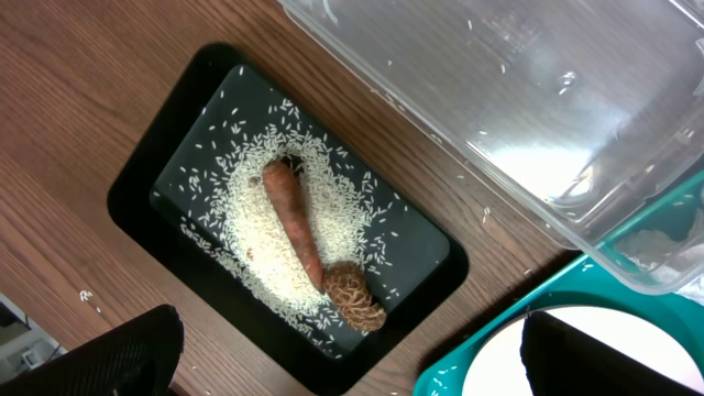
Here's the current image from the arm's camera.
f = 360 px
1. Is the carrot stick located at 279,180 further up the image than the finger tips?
Yes.
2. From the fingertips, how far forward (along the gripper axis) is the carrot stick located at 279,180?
202 mm.
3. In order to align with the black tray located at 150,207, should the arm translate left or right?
Left.
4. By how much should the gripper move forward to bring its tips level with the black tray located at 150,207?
236 mm.
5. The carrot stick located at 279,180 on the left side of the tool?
Yes.
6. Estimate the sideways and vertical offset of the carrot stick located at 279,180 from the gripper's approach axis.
60 mm to the left, 44 mm down.
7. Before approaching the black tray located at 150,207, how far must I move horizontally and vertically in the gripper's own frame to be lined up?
197 mm to the left, 87 mm down.
